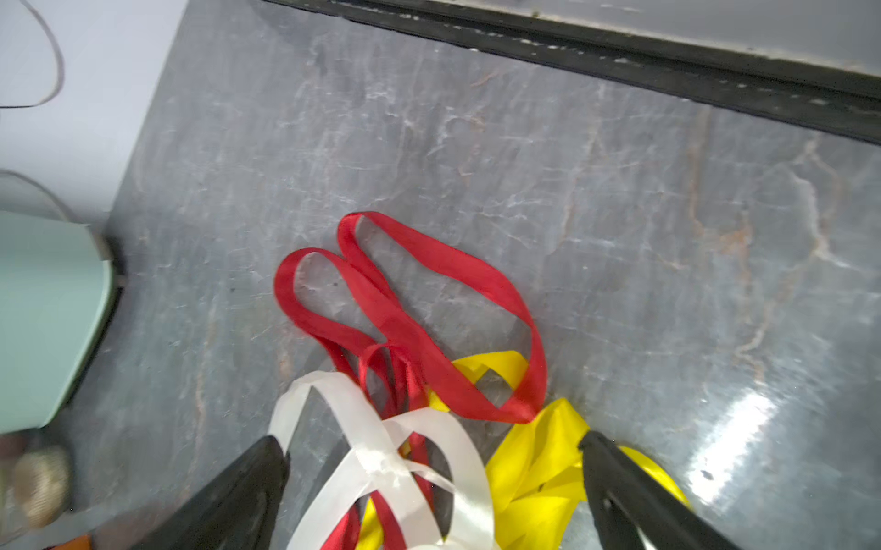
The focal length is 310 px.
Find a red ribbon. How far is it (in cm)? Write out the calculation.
Pixel: (423, 369)
Edge pixels: (337, 233), (515, 423)
Apparent span = √((515 - 337)² + (423 - 233)²) = 260 px
Real span ≈ 15.4 cm
Distance from the camera = focal length · real span / apparent span = 310 · 15.4 / 260 = 18.4 cm
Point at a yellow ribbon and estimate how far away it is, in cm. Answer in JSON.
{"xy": [533, 468], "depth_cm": 14.8}
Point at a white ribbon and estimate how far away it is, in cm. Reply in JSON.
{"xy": [371, 468], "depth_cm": 16.7}
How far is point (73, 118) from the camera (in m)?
0.367
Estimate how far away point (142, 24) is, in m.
0.373
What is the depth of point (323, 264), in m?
0.237
